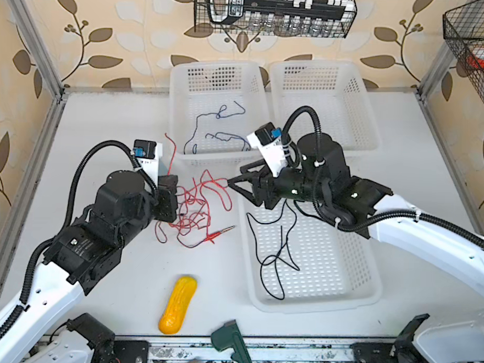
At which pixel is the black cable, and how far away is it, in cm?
(283, 240), 90.6 cm
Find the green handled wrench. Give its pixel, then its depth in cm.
(228, 336), 77.5 cm
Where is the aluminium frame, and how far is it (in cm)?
(143, 360), 75.2 cm
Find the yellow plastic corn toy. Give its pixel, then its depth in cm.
(183, 294), 80.3 cm
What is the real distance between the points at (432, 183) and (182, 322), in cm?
72.5
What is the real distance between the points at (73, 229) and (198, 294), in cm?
40.3
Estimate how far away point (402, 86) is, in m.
1.247
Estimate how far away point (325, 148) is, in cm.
60.7
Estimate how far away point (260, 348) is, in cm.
77.6
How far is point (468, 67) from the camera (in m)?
0.830
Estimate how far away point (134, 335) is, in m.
0.796
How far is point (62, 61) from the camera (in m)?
1.188
